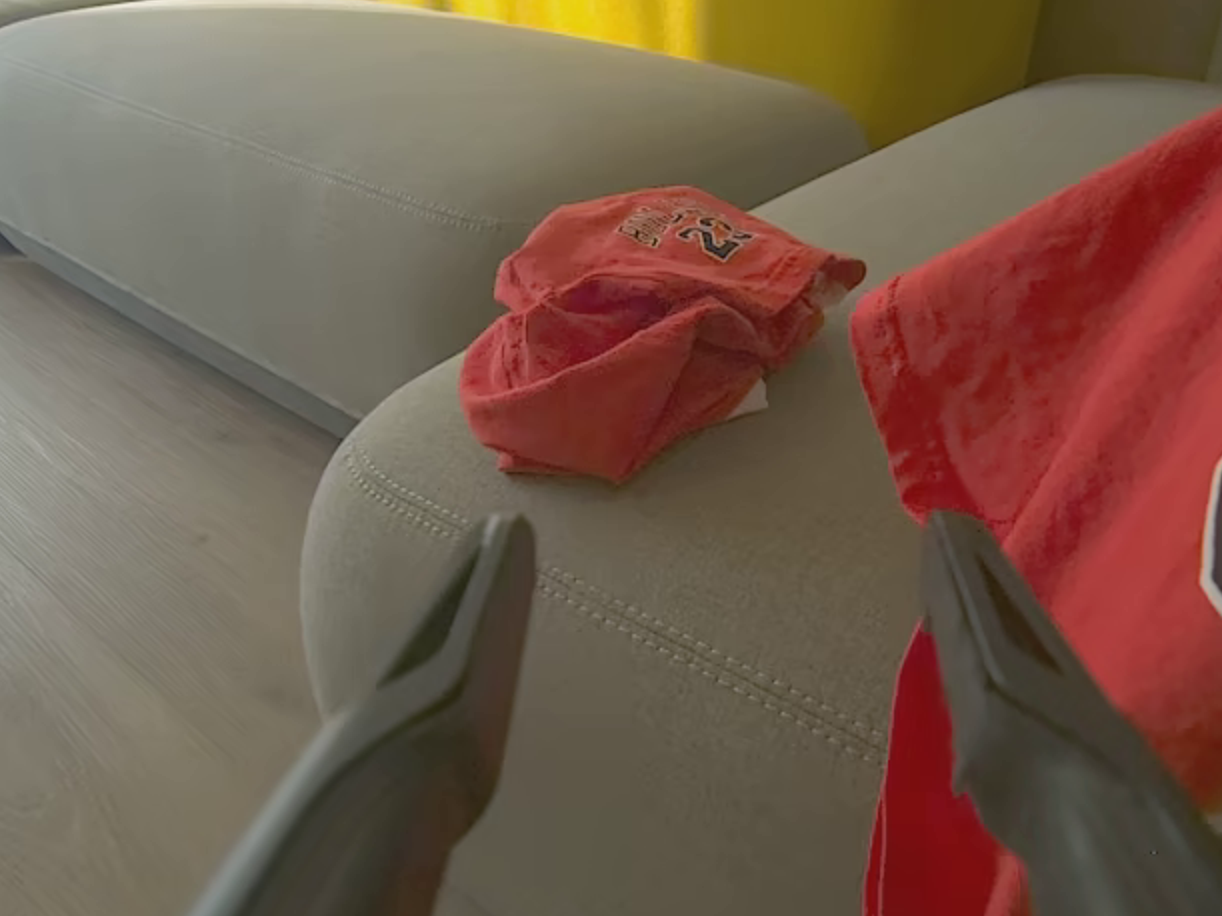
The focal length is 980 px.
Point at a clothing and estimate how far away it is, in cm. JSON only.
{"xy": [667, 299], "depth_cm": 41.8}
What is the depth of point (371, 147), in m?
0.844
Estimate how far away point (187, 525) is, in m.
0.960
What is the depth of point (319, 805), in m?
0.074
